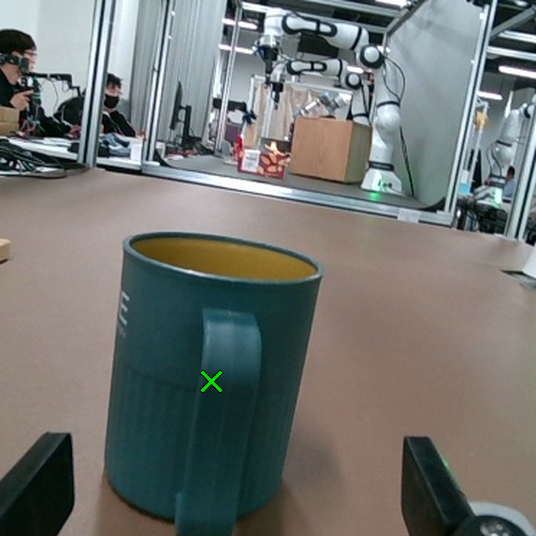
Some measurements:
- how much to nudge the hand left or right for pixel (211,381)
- 1 centimeter to the left.
